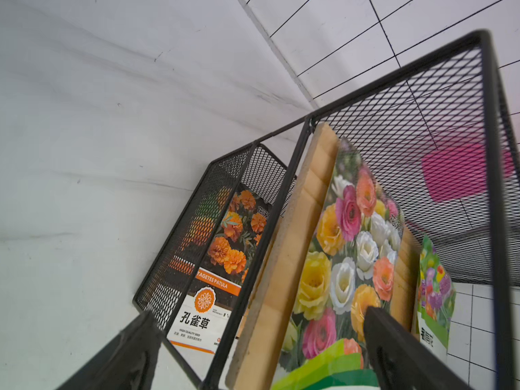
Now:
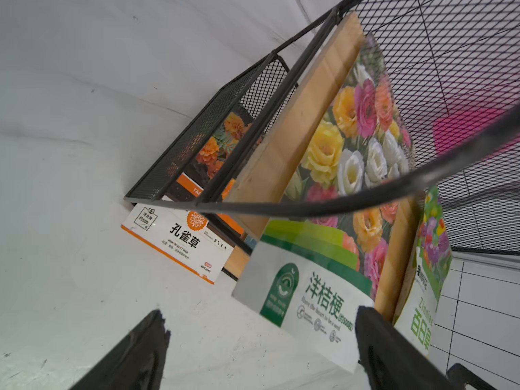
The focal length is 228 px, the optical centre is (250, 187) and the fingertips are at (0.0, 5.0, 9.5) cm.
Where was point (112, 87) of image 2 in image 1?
[101, 174]
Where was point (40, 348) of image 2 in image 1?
out of view
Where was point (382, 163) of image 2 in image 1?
[372, 247]
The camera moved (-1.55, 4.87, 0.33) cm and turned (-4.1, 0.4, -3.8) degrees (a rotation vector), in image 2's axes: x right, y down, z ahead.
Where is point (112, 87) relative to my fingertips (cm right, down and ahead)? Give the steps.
Same point in image 1: (101, 174)
Lens distortion: small, but non-square pixels can throw off triangulation
Depth ≈ 20.4 cm
Right of the camera ≈ -12.3 cm
Down from the camera ≈ -8.4 cm
From the fingertips = (right, down, depth) − fingertips = (-12.3, -8.4, 20.4) − (0.0, 5.0, 9.5) = (-12.3, -13.4, 10.9) cm
If I closed now, would that point be between the fingertips? no
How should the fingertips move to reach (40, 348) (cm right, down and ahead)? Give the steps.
Same point in image 1: out of view, so can't triangulate
Depth ≈ 17.8 cm
Right of the camera ≈ -16.5 cm
Down from the camera ≈ 11.8 cm
From the fingertips = (right, down, depth) − fingertips = (-16.5, 11.8, 17.8) − (0.0, 5.0, 9.5) = (-16.5, 6.8, 8.3) cm
If I closed now, would that point be between the fingertips? no
